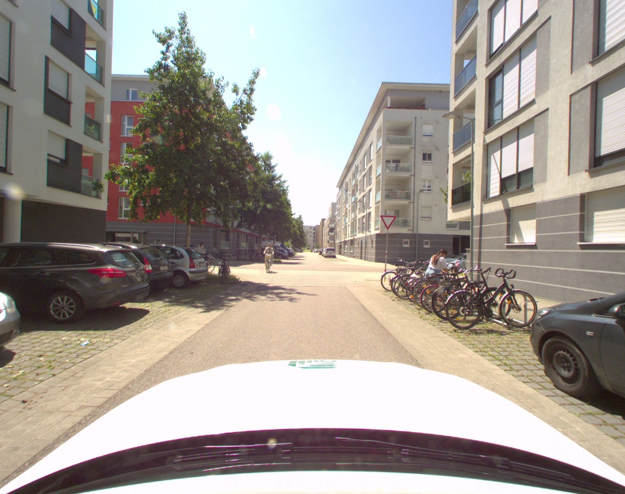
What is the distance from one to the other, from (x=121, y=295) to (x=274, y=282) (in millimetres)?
7823

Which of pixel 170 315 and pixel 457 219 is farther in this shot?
pixel 457 219

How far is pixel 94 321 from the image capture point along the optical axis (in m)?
5.79

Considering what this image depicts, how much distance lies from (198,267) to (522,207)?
11697 mm

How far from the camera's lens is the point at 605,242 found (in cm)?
746

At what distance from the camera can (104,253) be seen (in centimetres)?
594

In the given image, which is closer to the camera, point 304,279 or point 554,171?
point 554,171

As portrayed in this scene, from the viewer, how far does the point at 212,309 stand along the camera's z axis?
7.40 meters

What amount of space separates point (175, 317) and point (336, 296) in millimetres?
4723

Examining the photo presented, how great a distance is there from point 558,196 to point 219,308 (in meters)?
10.1

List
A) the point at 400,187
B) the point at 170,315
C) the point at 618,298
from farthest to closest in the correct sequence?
the point at 400,187 → the point at 170,315 → the point at 618,298

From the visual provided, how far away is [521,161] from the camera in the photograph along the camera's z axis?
10708 millimetres

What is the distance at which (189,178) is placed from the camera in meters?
12.8

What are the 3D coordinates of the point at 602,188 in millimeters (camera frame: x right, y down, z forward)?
(7234, -1450, 7593)

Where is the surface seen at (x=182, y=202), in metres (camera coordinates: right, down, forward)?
(-5.63, -1.90, 12.81)

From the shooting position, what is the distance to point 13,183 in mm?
10149

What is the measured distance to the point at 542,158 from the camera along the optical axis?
9536mm

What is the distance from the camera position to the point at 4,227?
11.7 meters

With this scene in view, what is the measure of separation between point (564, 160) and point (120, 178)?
1480 cm

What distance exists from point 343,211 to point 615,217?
194 ft

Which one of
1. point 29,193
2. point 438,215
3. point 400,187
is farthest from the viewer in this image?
point 400,187

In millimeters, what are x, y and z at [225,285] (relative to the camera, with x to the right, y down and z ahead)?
(-3489, 1530, 11899)

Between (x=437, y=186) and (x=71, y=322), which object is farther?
(x=437, y=186)
